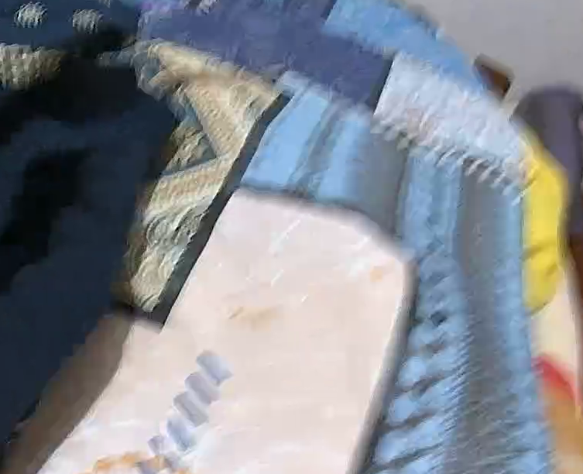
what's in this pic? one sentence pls A blurry close-up of what looks like patterned fabric in blue, cream and dark patches, with a big pale pink panel in front.
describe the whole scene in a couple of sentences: The view is mostly filled with patchwork-like material: a pale pink panel with a few grey-blue and orange marks, blue striped areas around it, and a tan patterned strip beside it. Very dark material covers the left side, and there's a bit of yellow at the right. A plain grey area shows in the top right corner, and the image is quite blurry.
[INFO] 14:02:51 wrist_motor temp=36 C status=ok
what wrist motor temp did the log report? 36 C
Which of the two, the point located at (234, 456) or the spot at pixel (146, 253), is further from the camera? the spot at pixel (146, 253)
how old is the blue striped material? Can't tell its age from a photo.
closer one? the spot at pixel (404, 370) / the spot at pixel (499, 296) the spot at pixel (404, 370)
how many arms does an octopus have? An octopus has eight arms.
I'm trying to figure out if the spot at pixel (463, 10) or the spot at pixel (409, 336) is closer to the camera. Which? the spot at pixel (409, 336)
